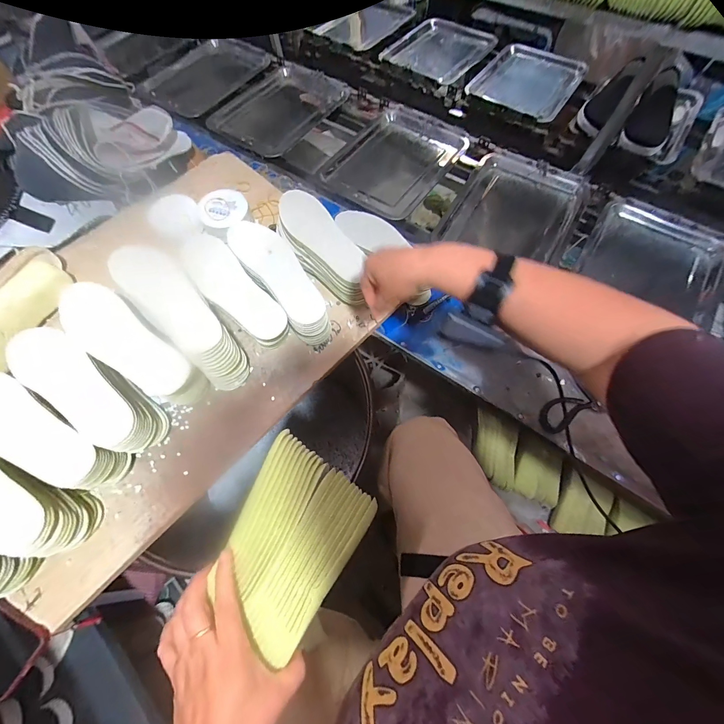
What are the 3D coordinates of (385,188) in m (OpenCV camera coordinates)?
(0.089, -0.655, 1.238)

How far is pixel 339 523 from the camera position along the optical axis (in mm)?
387

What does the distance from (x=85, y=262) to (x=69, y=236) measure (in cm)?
7.2

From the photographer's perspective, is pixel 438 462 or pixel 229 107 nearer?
pixel 438 462

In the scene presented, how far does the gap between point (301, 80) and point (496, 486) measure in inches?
57.43

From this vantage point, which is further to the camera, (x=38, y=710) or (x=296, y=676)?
(x=38, y=710)

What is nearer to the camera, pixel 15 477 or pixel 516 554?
pixel 516 554

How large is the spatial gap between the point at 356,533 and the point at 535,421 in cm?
41.9

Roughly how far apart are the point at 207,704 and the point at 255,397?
389 millimetres

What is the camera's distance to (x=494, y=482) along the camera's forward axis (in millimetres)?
1120

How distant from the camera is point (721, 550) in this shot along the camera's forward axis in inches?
6.89

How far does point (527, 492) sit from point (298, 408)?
2.694ft

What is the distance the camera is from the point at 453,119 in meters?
1.035

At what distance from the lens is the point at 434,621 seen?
0.876 ft

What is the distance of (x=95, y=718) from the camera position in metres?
0.579

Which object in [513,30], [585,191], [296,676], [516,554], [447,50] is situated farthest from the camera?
[513,30]

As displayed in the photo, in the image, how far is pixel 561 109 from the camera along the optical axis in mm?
1006

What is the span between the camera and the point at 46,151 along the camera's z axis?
2.094ft

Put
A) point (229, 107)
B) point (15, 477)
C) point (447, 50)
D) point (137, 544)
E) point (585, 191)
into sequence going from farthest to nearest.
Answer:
point (447, 50)
point (229, 107)
point (585, 191)
point (137, 544)
point (15, 477)

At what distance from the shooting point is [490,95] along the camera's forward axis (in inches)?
40.58

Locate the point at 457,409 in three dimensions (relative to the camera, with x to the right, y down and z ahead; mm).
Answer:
(340, 171, 1170)

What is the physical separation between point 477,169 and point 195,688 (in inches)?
43.24

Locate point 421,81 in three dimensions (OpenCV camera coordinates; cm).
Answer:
(18.6, -87.8, 102.7)
